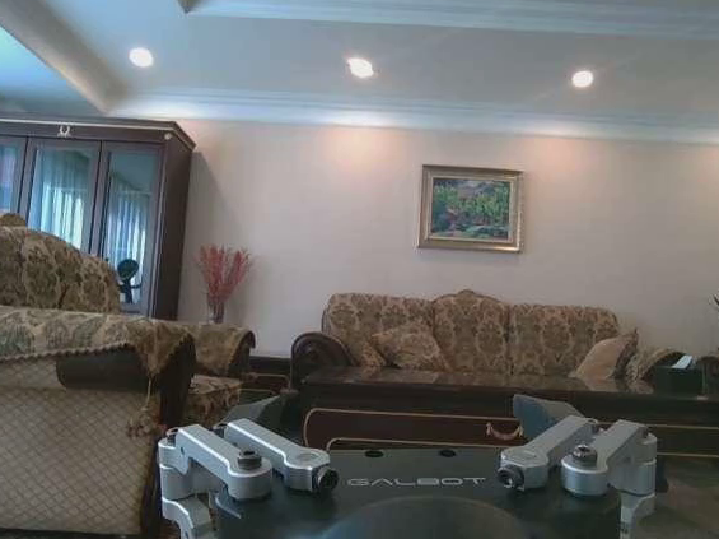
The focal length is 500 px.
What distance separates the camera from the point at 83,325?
138.0 cm

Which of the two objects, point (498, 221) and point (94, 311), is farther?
point (498, 221)

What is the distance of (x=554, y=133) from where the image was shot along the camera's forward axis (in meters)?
3.930

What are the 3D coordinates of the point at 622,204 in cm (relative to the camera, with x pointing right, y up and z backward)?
(204.0, 50.2, -383.4)

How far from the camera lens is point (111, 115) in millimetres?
4044

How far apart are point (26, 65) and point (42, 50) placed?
0.208 metres

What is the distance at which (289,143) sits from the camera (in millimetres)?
3968

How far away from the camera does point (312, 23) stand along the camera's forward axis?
10.107ft

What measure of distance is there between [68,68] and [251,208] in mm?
1528

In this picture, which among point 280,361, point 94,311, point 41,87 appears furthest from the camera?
point 41,87

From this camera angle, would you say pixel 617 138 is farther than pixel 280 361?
Yes

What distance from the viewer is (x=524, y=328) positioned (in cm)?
340.5

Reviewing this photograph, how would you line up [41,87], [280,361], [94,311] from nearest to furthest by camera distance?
[94,311]
[280,361]
[41,87]

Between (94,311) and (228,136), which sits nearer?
(94,311)

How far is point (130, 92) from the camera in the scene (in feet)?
13.276

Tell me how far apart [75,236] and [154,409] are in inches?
97.49

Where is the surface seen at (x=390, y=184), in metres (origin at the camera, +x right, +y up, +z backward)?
(0.237, 0.654, -3.901)

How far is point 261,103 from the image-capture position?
4009 mm

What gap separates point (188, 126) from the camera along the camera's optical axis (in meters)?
4.007

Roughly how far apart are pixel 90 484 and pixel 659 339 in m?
3.702

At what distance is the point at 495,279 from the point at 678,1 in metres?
2.008

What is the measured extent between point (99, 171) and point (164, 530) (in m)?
2.733

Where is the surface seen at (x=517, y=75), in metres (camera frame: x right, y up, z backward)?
(1.095, 1.340, -3.492)
